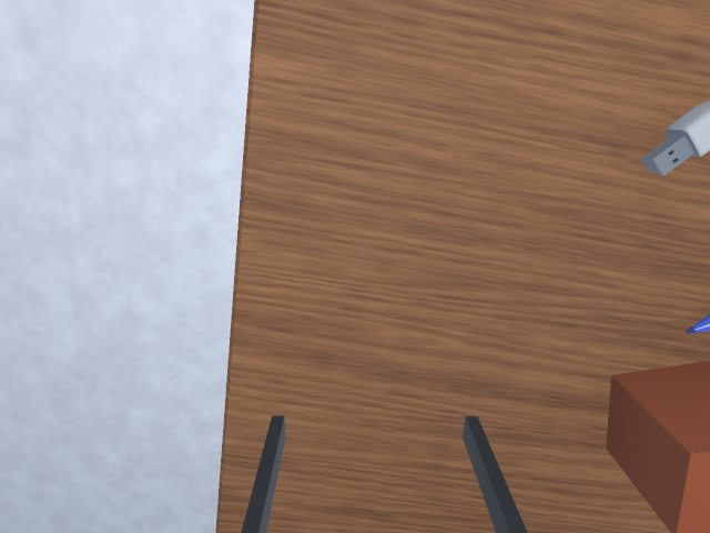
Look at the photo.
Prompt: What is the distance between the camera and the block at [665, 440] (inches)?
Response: 6.0 inches

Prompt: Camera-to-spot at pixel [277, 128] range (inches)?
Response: 5.5 inches

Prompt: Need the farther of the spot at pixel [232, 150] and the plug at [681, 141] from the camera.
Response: the spot at pixel [232, 150]

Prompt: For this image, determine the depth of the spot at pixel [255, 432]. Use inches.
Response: 7.5 inches

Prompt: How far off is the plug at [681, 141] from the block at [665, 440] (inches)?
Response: 4.4 inches

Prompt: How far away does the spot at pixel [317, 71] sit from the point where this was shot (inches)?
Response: 5.3 inches

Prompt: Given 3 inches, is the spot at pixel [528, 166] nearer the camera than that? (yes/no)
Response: no

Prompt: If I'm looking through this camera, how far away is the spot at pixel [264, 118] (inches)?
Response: 5.5 inches

